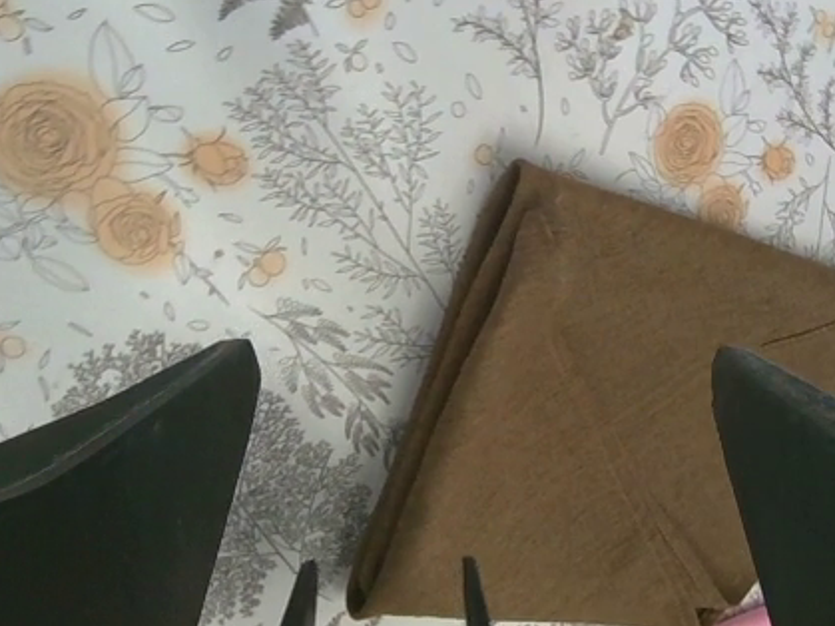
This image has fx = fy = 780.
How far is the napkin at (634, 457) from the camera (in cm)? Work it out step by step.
Real span ≈ 22.8 cm
Edge pixels: (574, 623), (718, 225)
Apparent span = √((718 − 574)² + (623 − 225)²) = 423 px
Depth = focal length × real span / apparent span = 780 × 22.8 / 423 = 42.0 cm
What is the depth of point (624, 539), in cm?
42.1
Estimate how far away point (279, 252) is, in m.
0.311
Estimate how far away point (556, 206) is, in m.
0.323
